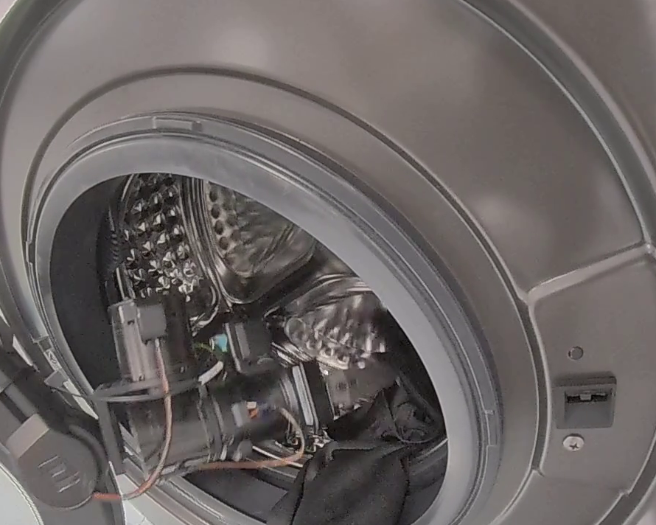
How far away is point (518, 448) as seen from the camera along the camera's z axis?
136 millimetres

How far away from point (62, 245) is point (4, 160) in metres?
0.066

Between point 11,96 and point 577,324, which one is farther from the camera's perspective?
point 11,96

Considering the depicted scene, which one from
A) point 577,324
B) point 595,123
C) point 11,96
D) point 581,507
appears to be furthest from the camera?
point 11,96

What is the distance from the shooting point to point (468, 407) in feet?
0.436

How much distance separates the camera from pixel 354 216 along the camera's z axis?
0.122 m

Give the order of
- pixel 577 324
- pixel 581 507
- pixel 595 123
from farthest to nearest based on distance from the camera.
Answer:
pixel 581 507 > pixel 577 324 > pixel 595 123

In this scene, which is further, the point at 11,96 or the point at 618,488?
the point at 11,96

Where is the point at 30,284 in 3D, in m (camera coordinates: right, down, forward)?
(-0.222, 0.005, 0.242)

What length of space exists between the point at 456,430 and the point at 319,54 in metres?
0.142

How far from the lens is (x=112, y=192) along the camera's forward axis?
232 millimetres

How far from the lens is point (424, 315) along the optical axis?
12.6 centimetres

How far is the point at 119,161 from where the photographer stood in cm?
14.8

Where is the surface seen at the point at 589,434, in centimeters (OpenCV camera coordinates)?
(10.1, 5.9, 12.0)

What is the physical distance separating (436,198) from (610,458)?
0.120m

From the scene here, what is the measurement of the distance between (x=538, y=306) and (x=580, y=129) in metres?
0.054

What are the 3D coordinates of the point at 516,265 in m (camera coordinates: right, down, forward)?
(0.058, -0.001, 0.114)

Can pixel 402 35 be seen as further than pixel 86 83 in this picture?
No

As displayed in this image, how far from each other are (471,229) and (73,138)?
17.6 cm

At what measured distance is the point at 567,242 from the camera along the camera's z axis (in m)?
0.103

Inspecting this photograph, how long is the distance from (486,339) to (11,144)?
0.849ft

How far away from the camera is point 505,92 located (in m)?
0.094

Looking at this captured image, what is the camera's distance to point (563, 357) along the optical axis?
0.382ft
